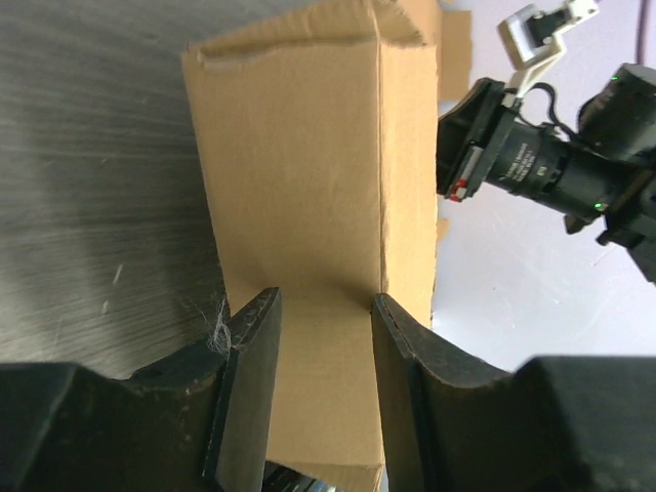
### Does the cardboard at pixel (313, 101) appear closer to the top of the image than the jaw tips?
yes

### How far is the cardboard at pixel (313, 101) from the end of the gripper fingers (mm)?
67

